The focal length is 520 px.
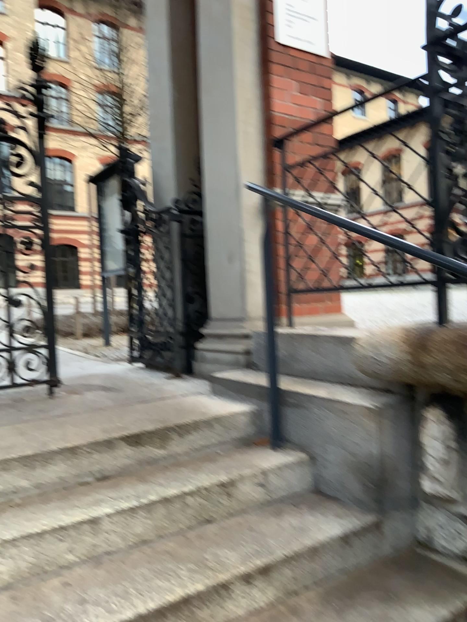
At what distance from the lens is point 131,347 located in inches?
153

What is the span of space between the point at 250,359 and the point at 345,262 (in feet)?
2.41

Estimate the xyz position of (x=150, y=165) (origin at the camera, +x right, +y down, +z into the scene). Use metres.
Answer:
(-0.59, -1.01, 3.78)

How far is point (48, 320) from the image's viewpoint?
9.47 ft

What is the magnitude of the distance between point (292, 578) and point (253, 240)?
182cm

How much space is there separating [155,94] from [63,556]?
314cm

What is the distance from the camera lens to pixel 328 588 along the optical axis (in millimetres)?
1621

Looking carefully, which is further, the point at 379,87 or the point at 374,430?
the point at 379,87

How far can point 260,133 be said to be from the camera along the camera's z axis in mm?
3027

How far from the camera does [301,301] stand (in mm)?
3037

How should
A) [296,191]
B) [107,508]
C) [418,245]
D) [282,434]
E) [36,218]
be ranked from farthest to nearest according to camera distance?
[296,191], [36,218], [282,434], [418,245], [107,508]

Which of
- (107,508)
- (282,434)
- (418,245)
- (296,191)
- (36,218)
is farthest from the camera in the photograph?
(296,191)

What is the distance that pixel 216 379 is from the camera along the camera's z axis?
2.68 metres

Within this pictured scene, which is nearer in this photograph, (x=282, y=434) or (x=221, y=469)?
(x=221, y=469)

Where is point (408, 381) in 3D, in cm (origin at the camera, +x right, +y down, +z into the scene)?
(60, 26, 175)

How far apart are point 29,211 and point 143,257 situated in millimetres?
1117

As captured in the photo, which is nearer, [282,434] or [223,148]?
[282,434]

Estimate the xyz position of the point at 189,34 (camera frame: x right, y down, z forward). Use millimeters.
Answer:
(-295, -1866, 3578)

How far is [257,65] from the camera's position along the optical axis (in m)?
3.03

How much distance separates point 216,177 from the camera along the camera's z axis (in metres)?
3.10

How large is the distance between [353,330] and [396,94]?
1.02 metres

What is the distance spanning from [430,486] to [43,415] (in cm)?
161

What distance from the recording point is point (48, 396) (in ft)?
8.93
